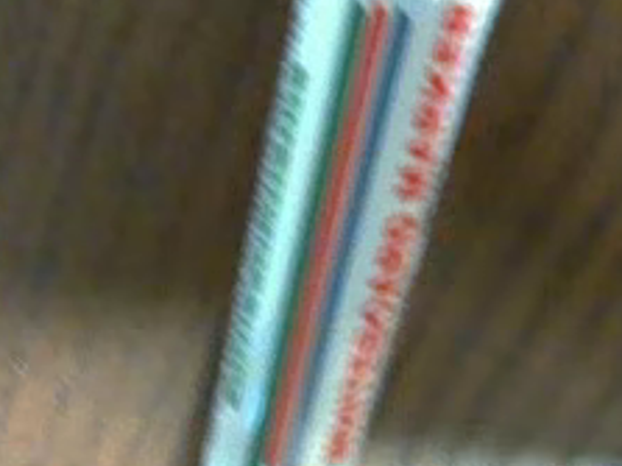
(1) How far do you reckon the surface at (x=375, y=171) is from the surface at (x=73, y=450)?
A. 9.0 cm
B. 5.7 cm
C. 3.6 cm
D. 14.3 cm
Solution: B.
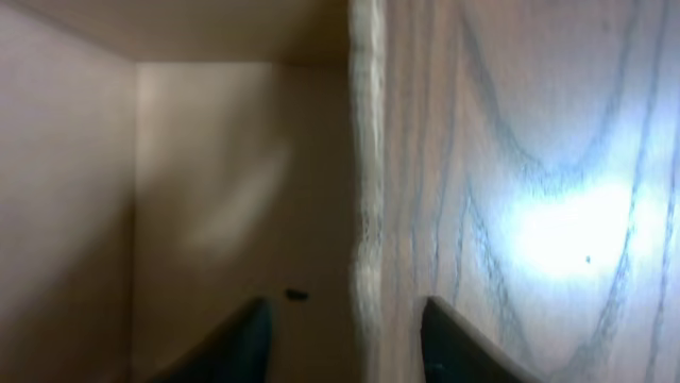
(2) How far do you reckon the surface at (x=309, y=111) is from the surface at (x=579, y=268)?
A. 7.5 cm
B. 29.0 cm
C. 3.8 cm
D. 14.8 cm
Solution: D.
